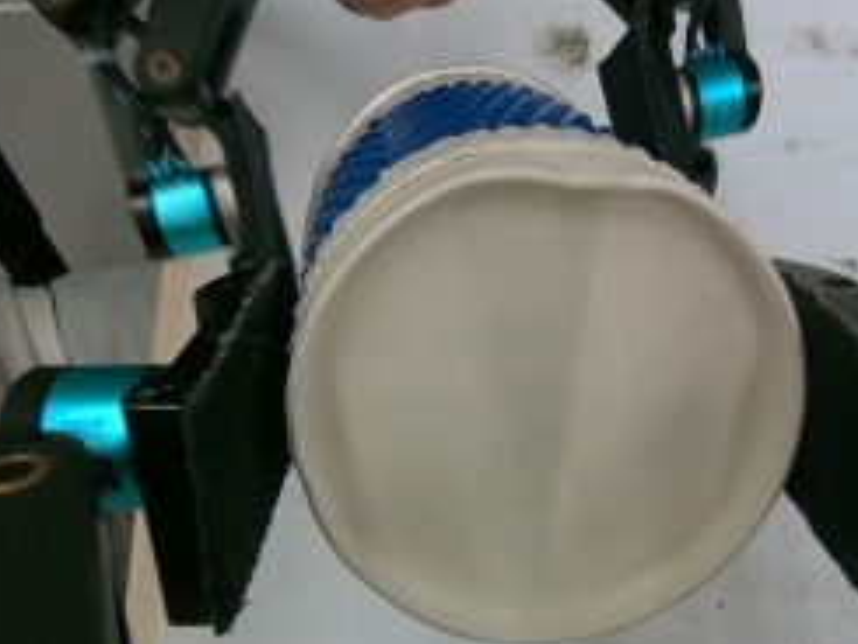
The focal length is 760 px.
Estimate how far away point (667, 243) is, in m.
0.083
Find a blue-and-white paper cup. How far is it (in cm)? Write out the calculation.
Pixel: (548, 379)
Edges: (382, 591), (658, 165)
Span in the image = sqrt((658 - 382)^2 + (591 - 165)^2) = 508 px
True span: about 5.8 cm
Distance = focal length * true span / span in the image = 760 * 5.8 / 508 = 8.7 cm
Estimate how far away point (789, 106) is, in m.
0.325
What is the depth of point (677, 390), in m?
0.087
